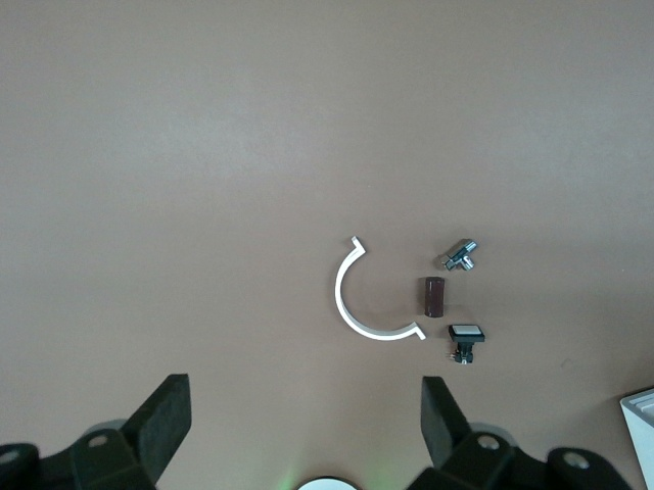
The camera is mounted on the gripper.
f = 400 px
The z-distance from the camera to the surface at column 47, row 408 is 72 centimetres.
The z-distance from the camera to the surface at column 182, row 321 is 68 centimetres.
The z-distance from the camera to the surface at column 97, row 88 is 62 centimetres.
